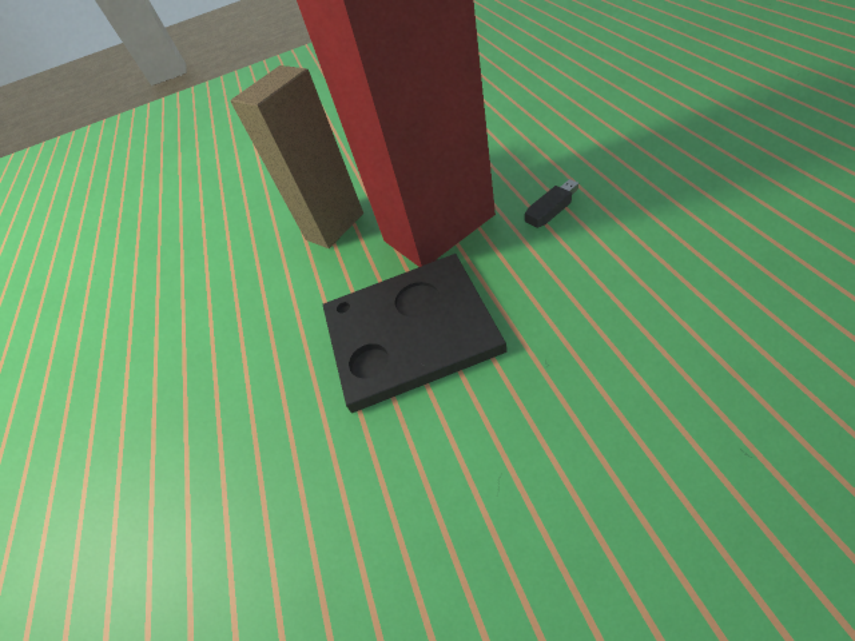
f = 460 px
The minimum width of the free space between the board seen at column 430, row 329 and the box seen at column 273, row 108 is 6 centimeters.
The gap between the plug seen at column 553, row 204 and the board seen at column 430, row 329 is 6 centimeters.
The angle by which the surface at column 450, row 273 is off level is 0 deg.
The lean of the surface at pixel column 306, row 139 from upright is 0 deg.
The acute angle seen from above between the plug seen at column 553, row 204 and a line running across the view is 42 deg.
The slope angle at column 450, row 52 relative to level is 90 deg.
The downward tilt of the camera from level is 51 deg.
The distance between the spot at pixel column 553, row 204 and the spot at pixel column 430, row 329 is 13 centimeters.
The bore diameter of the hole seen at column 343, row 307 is 1 centimeter.
